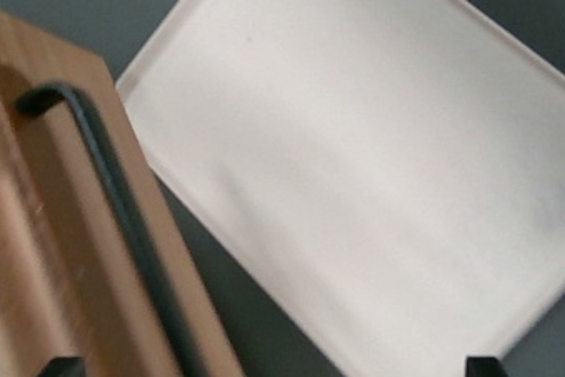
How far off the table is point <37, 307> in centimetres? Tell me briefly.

Point <37, 307> is 31.0 cm above the table.

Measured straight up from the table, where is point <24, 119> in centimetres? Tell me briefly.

Relative to the table, the height of point <24, 119> is 28.2 cm.

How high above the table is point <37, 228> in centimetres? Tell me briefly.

Point <37, 228> is 30.2 cm above the table.

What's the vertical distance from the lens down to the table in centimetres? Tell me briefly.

The camera is 49.5 cm above the table.

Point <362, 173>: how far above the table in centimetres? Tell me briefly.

Measured up from the table, point <362, 173> is at 0.0 cm.

